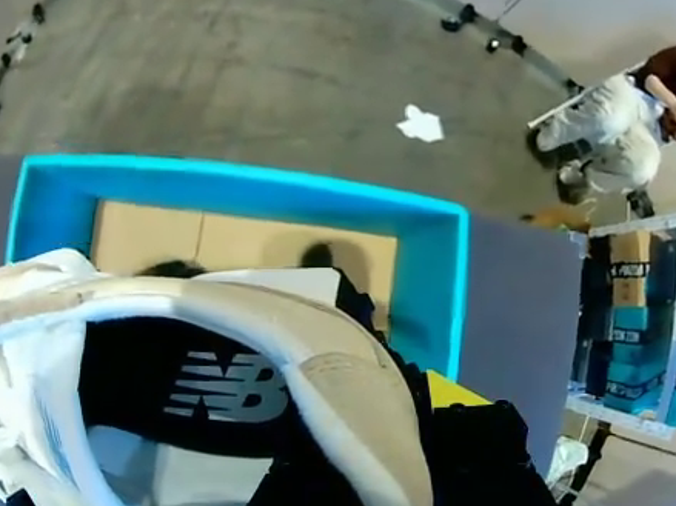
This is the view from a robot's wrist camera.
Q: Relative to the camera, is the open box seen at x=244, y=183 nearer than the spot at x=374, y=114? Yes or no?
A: yes
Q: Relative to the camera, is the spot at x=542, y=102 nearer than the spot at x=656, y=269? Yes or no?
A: no
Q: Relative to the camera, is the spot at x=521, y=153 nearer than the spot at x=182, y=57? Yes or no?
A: no
